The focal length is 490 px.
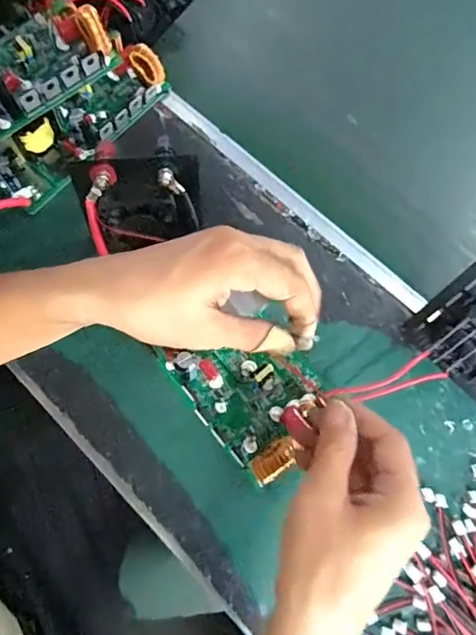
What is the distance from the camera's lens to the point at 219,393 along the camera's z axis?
395 millimetres

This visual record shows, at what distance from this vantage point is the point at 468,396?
1.355 ft

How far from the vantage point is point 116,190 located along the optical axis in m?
0.36

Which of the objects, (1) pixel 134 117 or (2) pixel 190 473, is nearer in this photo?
(2) pixel 190 473

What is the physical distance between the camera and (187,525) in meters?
0.37

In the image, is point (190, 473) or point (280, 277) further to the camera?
point (190, 473)

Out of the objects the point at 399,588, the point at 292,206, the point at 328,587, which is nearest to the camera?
the point at 328,587

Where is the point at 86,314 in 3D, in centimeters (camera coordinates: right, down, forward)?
(-8.8, -0.2, 27.3)

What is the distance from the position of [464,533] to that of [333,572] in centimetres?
17.9

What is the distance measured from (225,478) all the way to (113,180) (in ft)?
0.79

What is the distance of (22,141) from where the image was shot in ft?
1.36

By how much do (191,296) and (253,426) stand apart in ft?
0.53

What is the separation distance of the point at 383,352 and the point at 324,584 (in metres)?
0.21

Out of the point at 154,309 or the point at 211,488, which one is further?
the point at 211,488

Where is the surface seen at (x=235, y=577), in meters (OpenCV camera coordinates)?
(-0.004, 0.187, 0.362)

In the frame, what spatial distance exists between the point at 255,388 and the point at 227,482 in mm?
74

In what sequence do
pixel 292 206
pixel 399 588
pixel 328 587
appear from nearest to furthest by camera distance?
1. pixel 328 587
2. pixel 399 588
3. pixel 292 206

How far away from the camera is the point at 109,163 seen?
35.2 centimetres

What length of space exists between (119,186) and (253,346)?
0.17 metres

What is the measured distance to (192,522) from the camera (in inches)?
14.51

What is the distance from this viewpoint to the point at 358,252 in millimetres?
443

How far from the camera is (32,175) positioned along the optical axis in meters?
0.44

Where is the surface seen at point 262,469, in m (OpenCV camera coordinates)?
(0.015, 0.106, 0.353)
